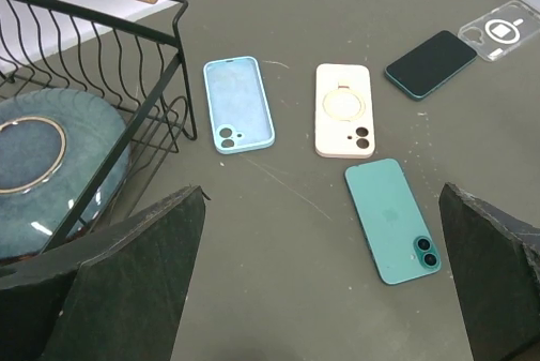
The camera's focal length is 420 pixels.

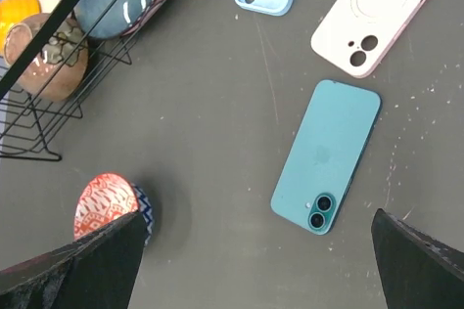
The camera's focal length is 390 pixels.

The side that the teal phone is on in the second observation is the right.
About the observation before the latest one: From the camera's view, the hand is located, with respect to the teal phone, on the left.
